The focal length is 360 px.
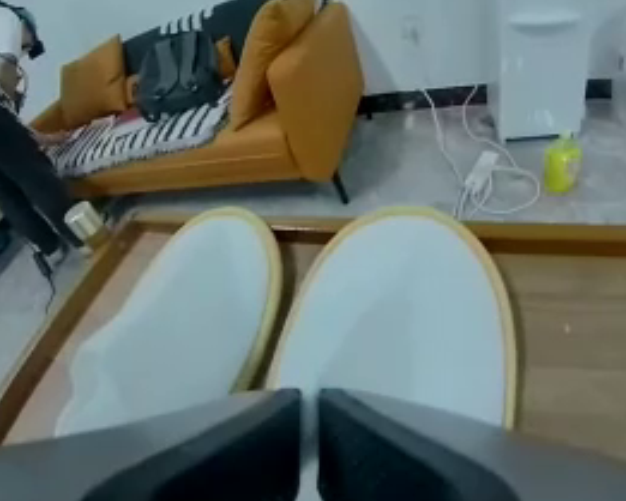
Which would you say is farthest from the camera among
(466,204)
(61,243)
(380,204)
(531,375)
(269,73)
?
(61,243)

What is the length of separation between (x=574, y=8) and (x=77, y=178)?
6.409ft

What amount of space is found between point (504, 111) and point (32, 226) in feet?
6.34

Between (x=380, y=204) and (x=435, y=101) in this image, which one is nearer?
(x=380, y=204)

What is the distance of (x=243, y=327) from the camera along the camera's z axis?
19.0 cm

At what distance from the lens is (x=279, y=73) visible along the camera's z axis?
0.85 metres

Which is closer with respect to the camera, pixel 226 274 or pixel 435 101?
pixel 226 274

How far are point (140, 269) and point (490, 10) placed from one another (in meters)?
1.27

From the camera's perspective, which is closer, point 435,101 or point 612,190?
point 612,190

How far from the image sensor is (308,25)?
3.293 feet

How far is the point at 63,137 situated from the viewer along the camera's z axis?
1.56 metres

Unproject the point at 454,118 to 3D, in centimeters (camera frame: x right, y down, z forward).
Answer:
(58.5, -53.6, 136.2)

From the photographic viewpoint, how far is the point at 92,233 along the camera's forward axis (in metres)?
0.26

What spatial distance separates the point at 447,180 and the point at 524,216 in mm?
289

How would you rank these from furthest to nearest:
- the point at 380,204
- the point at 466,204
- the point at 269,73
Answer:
the point at 380,204 → the point at 466,204 → the point at 269,73

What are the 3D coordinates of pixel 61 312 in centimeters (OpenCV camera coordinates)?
(-17.9, 4.8, 22.7)

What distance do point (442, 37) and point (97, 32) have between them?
5.596 ft

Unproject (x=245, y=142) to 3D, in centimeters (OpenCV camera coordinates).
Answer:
(-20.3, -32.4, 104.1)

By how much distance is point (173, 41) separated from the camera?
131.6 cm

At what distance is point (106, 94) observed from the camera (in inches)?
59.98

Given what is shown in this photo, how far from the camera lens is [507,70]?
0.98 m

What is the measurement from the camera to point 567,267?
6.67 inches

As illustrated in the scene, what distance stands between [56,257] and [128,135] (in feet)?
2.66
